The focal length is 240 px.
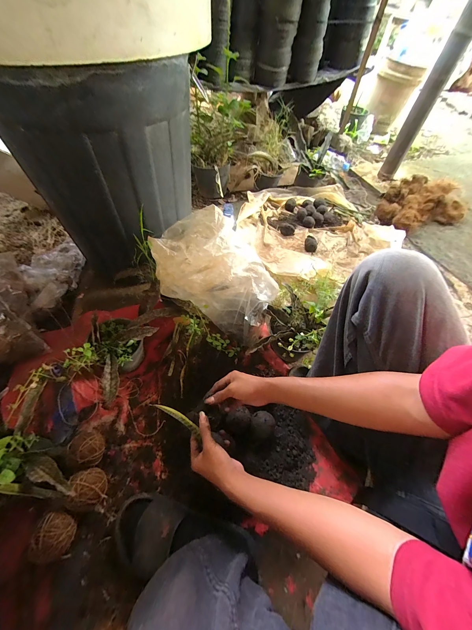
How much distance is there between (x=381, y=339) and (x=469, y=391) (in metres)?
0.122

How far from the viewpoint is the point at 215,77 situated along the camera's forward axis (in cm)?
103.5

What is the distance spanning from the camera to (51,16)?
10.82 inches

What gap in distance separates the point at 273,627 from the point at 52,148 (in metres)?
0.774

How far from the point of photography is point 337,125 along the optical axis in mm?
1718

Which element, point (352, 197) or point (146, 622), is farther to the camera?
point (352, 197)

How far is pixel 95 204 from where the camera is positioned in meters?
0.568

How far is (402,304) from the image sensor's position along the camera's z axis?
33.7 cm

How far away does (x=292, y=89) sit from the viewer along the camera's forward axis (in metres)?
1.317

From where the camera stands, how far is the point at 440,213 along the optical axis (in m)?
1.129

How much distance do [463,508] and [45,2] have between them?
2.330 feet

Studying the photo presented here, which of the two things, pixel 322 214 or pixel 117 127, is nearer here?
pixel 117 127

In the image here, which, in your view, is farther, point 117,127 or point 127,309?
point 127,309

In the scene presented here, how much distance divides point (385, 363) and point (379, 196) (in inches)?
50.07

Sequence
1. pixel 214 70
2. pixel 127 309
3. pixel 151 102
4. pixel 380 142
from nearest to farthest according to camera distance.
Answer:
pixel 151 102
pixel 127 309
pixel 214 70
pixel 380 142

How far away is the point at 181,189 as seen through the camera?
26.00 inches

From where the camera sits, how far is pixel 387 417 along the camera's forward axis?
322 millimetres

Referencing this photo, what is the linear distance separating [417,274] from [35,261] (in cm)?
103.8

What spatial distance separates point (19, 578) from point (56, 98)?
83.7 cm

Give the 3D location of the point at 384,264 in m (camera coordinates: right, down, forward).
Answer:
(0.218, -0.074, 0.347)

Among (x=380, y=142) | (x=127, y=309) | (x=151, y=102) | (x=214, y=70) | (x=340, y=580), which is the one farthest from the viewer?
(x=380, y=142)

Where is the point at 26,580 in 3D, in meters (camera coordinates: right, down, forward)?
(-0.379, 0.482, 0.427)

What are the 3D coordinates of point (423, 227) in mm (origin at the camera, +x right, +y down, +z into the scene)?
(878, -408, 1102)
